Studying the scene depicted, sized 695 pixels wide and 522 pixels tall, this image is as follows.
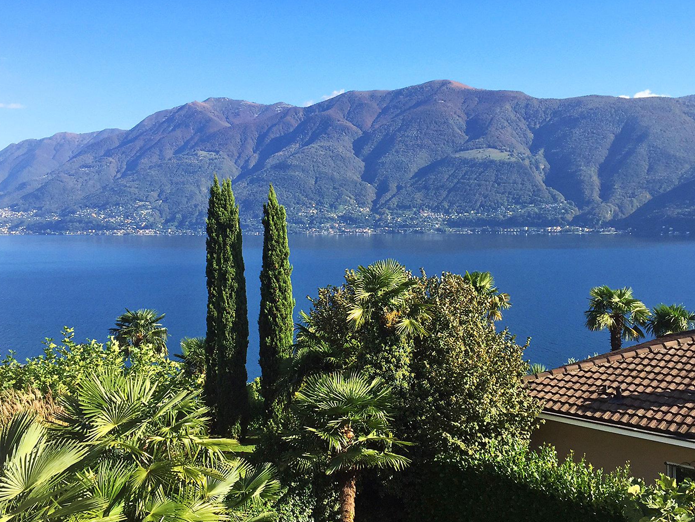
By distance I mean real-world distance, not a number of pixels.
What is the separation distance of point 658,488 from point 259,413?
13.1m

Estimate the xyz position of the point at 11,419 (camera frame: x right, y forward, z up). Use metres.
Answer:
(-3.81, 6.59, -1.79)

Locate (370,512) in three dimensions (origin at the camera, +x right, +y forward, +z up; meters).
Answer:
(0.42, 10.85, -4.66)

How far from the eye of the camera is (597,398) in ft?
32.7

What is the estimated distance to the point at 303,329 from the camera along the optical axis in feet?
42.5

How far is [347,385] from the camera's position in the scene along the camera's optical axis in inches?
361

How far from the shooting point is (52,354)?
43.3 feet

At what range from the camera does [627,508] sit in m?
5.57

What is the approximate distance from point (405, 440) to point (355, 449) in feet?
4.87

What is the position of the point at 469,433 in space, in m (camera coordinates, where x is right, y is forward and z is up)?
(1.97, 9.37, -2.77)

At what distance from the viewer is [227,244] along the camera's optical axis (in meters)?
17.6

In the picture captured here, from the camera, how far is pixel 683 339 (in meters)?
11.4

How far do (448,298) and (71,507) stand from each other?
7876 millimetres

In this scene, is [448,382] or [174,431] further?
[448,382]

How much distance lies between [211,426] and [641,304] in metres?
16.7

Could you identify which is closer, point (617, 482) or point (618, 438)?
point (617, 482)

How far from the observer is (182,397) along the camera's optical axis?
622cm

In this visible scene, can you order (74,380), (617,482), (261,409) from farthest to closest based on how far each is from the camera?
(261,409) → (74,380) → (617,482)

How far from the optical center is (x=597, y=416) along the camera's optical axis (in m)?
9.37

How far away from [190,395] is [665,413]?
7.16 metres

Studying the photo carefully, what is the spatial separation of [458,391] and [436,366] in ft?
2.04

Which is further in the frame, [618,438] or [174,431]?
[618,438]

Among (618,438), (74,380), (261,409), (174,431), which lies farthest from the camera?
(261,409)
